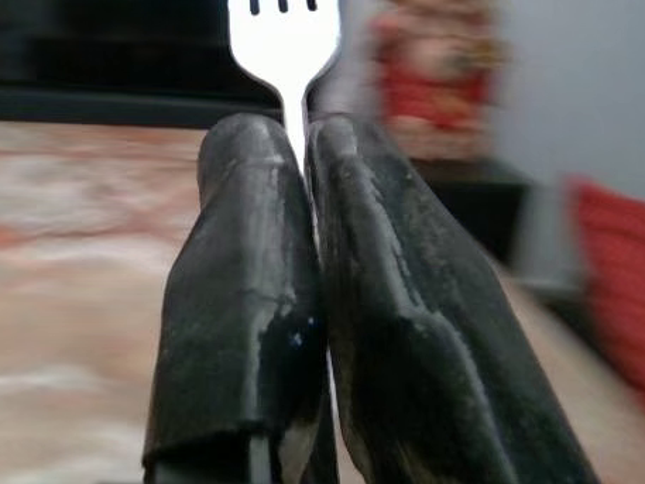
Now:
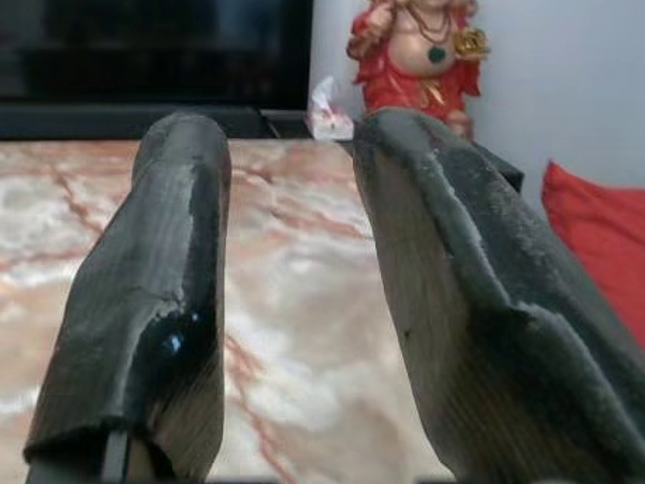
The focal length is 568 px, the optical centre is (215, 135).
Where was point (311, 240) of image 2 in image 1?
hidden
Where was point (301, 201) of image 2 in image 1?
hidden
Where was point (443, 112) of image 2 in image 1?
[457, 119]
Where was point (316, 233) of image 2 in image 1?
hidden
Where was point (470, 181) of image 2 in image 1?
on the gripper
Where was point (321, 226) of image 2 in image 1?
hidden
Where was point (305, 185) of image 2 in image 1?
hidden
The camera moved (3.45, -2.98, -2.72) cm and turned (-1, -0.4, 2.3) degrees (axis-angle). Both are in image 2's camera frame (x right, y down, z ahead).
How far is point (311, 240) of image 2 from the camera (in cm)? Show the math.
Same point in image 1: hidden, so can't triangulate
Depth: about 52.7 cm
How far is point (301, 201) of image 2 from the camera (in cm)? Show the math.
Same point in image 1: hidden, so can't triangulate
Depth: about 61.8 cm
